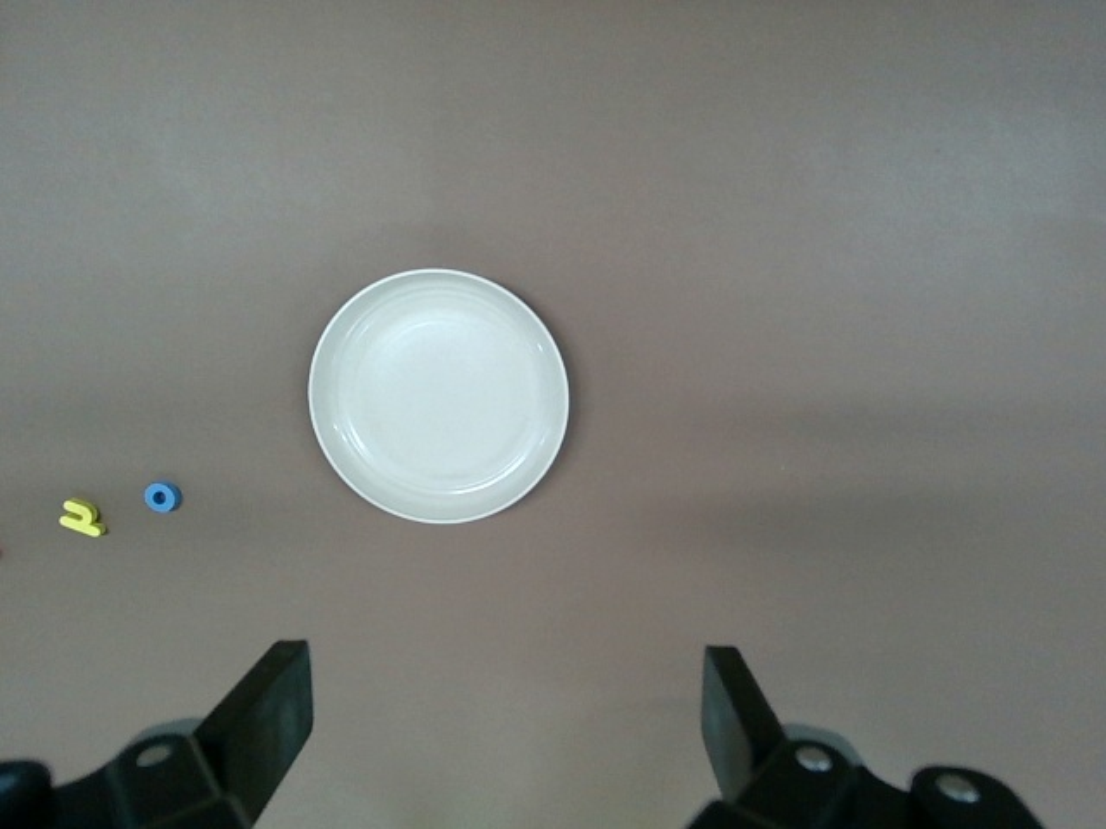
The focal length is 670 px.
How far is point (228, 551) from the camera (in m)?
0.57
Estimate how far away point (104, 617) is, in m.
0.58
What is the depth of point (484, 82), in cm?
48.7
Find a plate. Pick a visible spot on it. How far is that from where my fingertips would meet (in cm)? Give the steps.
Where the fingertips would meet: at (513, 660), depth ≈ 16.4 cm
Plate: at (439, 380), depth ≈ 53.0 cm
Forward = object depth - fingertip depth = 53.0 - 16.4 = 36.6 cm
Right of the fingertips ≈ -8.2 cm
Down from the fingertips ≈ -8.9 cm
Total distance = √(forward² + right² + down²) = √(36.6² + (-8.2)² + (-8.9)²) = 38.5 cm
